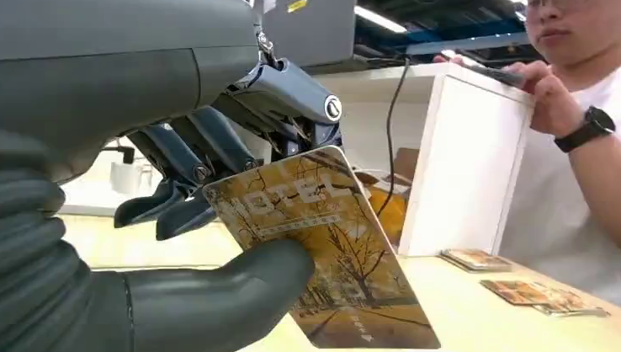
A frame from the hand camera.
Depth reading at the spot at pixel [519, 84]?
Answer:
0.549 m
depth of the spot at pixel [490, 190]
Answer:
0.577 m
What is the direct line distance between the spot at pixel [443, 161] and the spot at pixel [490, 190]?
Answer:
0.127 m
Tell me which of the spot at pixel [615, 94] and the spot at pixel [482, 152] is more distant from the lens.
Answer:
the spot at pixel [615, 94]
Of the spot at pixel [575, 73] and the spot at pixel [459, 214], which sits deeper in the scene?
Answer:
the spot at pixel [575, 73]
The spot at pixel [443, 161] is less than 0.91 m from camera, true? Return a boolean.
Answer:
true
